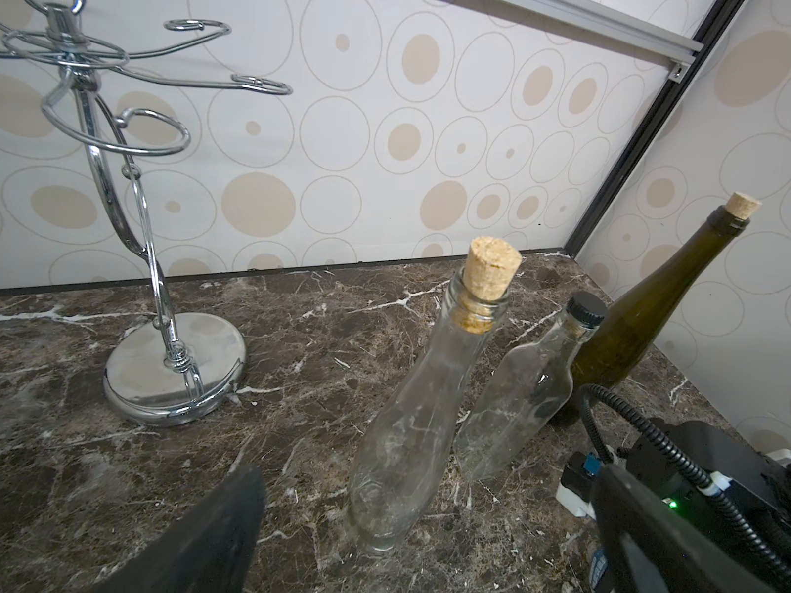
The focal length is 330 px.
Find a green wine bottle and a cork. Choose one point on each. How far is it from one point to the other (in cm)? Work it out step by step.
Green wine bottle: pixel (610, 355), depth ~ 40.1 cm
Cork: pixel (495, 260), depth ~ 13.4 cm
Offset across the image ~ 21.1 cm
Depth offset = 40.1 - 13.4 = 26.7 cm
Straight-line distance = sqrt(offset across the image**2 + depth offset**2) = sqrt(21.1**2 + 26.7**2) = 34.0 cm
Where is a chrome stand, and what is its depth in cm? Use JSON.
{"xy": [161, 388], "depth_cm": 37.5}
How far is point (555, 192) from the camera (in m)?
0.771
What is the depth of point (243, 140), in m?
0.456
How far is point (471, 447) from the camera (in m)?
0.383
